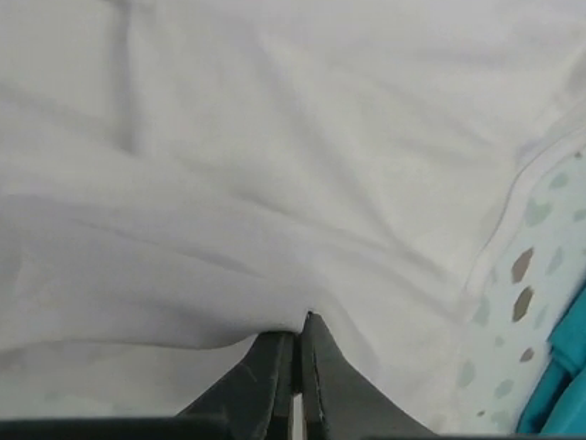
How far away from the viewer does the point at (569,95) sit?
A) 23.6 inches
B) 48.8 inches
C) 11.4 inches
C
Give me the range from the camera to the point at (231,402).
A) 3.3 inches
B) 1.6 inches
A
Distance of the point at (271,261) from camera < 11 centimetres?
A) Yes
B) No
B
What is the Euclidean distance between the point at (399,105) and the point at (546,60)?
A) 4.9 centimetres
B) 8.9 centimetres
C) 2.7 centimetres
B
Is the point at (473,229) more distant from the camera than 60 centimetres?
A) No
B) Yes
A
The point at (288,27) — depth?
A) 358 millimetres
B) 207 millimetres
B
